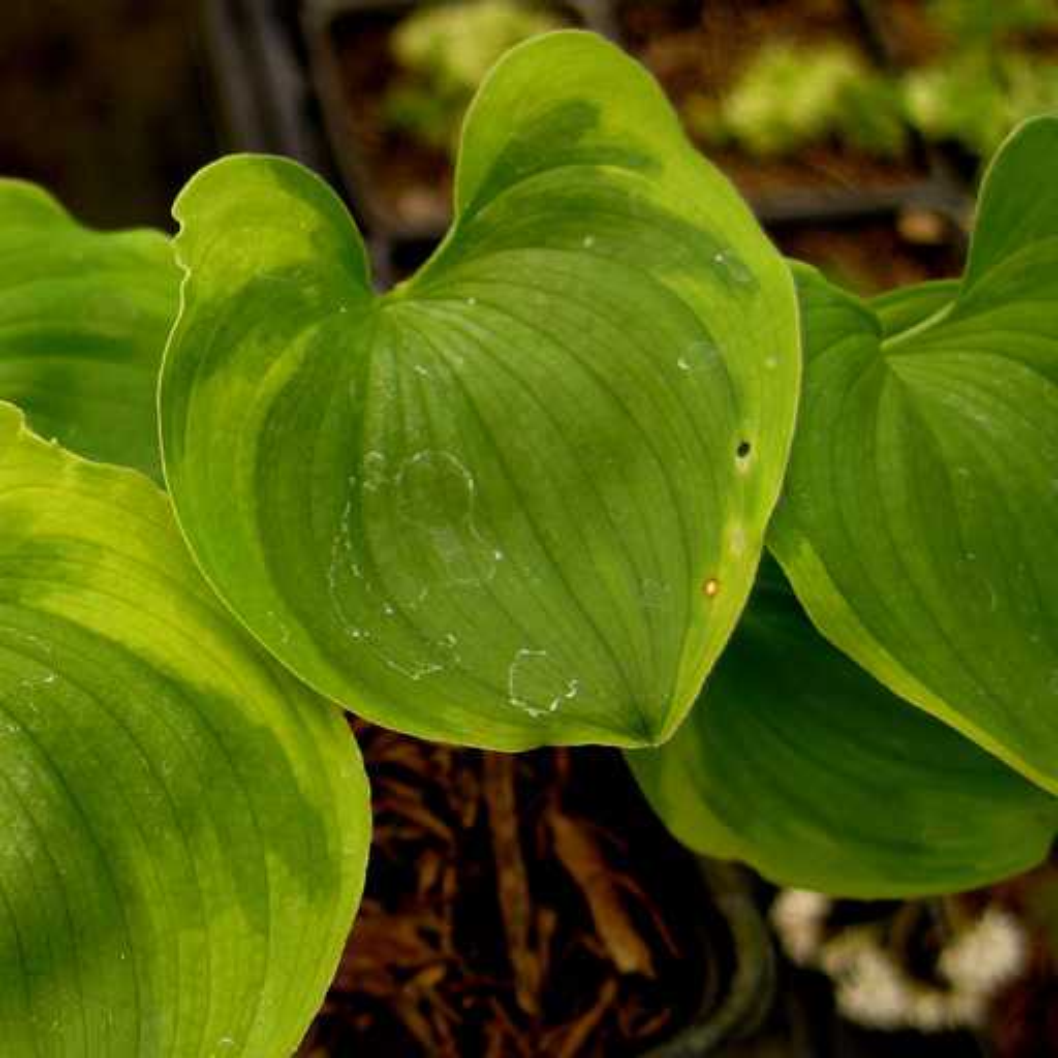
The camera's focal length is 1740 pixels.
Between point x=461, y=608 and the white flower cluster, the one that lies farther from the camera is the white flower cluster.
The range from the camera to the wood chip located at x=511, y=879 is 31.0 centimeters.
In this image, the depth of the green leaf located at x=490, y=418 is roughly 23.9 centimeters.
